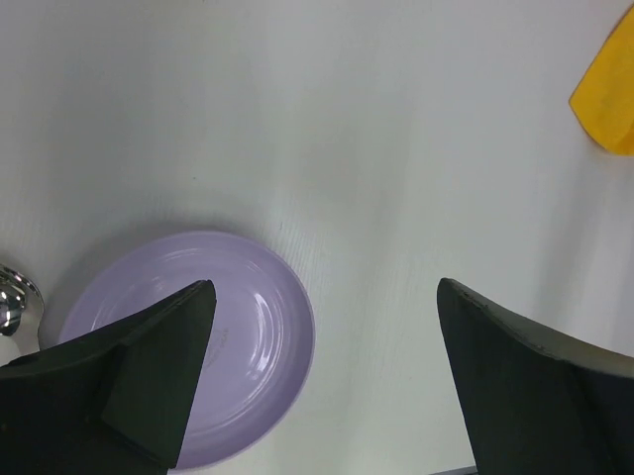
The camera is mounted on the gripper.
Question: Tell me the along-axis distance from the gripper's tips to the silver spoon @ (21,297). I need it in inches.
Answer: 2.1 in or so.

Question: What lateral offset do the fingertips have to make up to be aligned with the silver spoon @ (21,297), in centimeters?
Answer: Should be 20.6 cm to the left.

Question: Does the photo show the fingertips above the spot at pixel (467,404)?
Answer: Yes.

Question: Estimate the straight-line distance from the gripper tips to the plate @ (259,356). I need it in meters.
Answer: 0.232 m from the fingertips.

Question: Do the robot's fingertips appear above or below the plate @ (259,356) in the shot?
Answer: In the shot, the robot's fingertips are above the plate @ (259,356).

